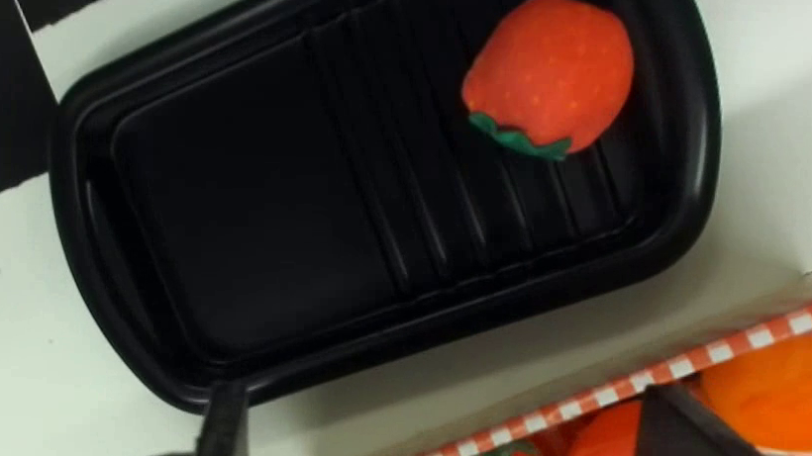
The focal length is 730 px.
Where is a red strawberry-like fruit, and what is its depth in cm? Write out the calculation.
Position in the image: (549, 77)
Edges: (507, 147), (598, 7)
Span in the image = √((598 - 507)² + (147 - 7)²) = 167 px
Physical span ≈ 5.4 cm
Depth = focal length × physical span / span in the image = 730 × 5.4 / 167 = 23.6 cm
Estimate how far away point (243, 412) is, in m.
0.146
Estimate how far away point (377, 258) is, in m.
0.308
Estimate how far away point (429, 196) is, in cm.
29.8
